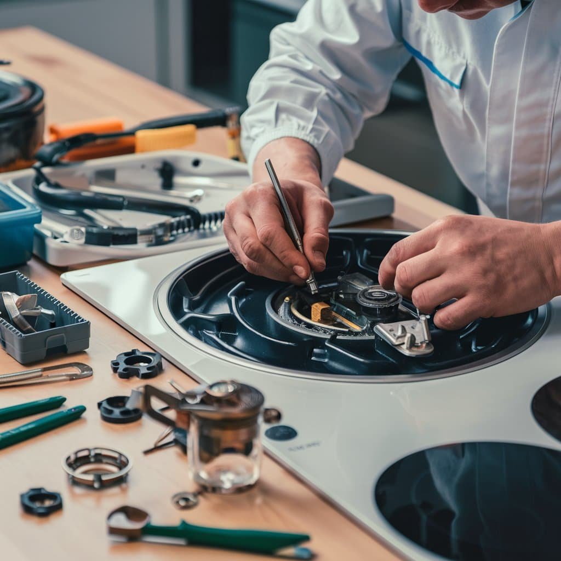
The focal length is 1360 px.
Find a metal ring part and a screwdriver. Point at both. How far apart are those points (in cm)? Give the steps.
Metal ring part: at (97, 467), depth ≈ 84.6 cm
Screwdriver: at (289, 222), depth ≈ 108.5 cm
Difference in the image plane ≈ 20.3 cm
Depth difference = 108.5 − 84.6 = 23.9 cm
Total distance = √(difference in the image plane² + depth difference²) = √(20.3² + 23.9²) = 31.4 cm
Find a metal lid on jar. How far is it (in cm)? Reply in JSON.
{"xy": [230, 400], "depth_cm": 80.0}
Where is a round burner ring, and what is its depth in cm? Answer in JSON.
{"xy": [311, 367], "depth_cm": 95.0}
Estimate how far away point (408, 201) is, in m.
1.385
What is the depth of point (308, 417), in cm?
87.9
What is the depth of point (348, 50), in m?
1.344
